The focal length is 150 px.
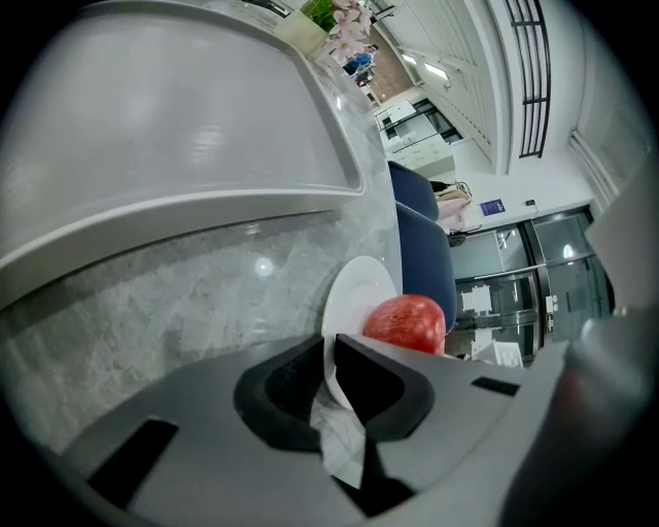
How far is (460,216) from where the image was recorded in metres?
2.369

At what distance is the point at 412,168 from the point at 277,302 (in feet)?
13.284

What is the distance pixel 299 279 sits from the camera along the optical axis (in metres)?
0.108

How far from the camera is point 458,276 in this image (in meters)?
2.541

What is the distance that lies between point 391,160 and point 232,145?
447.7 cm

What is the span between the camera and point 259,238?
98 mm

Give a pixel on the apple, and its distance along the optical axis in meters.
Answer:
(407,321), 0.114 meters

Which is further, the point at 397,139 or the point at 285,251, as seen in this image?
the point at 397,139

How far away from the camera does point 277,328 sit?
0.292ft

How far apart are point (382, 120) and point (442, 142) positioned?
260.2 cm

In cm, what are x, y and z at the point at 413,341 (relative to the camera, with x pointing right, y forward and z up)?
(6.8, 10.7, -6.5)

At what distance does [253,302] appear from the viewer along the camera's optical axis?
0.081 m

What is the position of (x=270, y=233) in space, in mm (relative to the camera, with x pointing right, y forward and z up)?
(-43, 108, 20)

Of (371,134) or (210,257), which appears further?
(371,134)

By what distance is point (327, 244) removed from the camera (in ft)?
0.459

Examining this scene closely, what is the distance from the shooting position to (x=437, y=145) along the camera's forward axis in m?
2.626

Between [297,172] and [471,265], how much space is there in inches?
143.30

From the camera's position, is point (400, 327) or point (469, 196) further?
point (469, 196)
